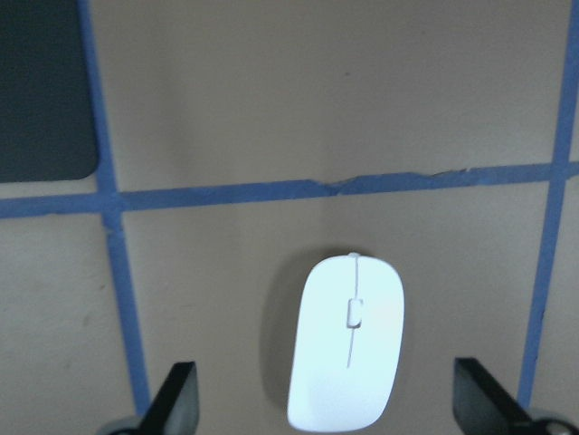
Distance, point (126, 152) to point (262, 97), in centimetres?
approximately 7.1 centimetres

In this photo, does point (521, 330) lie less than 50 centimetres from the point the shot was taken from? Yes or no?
yes

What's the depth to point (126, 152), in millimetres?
approximately 200 millimetres

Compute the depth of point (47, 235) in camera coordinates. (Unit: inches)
approximately 8.2 inches

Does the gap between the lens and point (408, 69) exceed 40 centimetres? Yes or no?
no

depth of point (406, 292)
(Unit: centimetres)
approximately 23.8 centimetres

